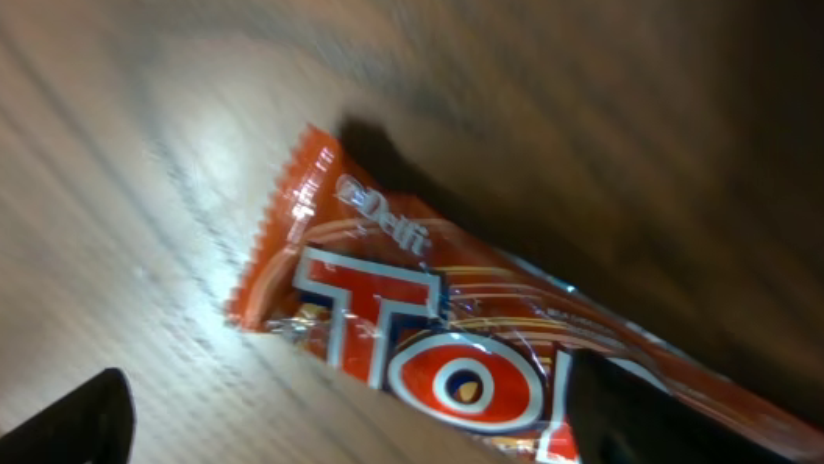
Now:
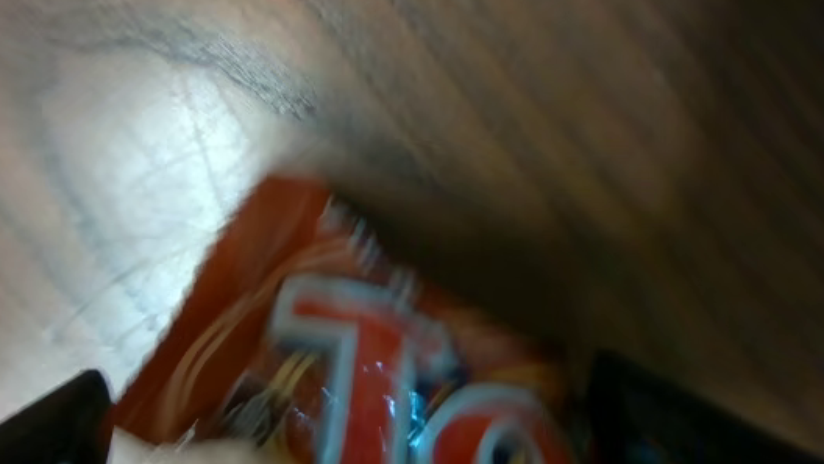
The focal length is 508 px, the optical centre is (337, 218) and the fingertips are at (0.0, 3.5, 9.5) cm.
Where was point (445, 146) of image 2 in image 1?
[474, 92]
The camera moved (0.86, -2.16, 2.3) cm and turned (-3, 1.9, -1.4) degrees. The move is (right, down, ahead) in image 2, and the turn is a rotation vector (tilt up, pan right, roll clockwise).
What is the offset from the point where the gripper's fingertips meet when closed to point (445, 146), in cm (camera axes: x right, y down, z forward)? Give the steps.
In image 1: (474, 92)
Lens distortion: small
Without the rotation = (474, 92) rotated by (3, -1.9, 1.4) degrees = (461, 68)
Shift in y = 68 − 146 = -78 px
Pixels from centre = 68 − 218 = -150 px
Depth = (focal length × move down − pixels from centre × move ahead) / shift = (508 × (-2.16) − (-150) × 2.3) / (-78) = (-1097.28 − (-345)) / (-78) = -752.28 / (-78) = 9.6 cm
Right of the camera = (x − centre x) × depth / focal length = (445 − 337) × 9.6 / 508 = 2.0 cm
Down from the camera = (y − centre y) × depth / focal length = (146 − 218) × 9.6 / 508 = -1.4 cm
From the fingertips = (right, down, depth) − fingertips = (2.0, -1.4, 9.6) − (0.0, 3.5, 9.5) = (2.0, -4.9, 0.1) cm
Between the fingers? no
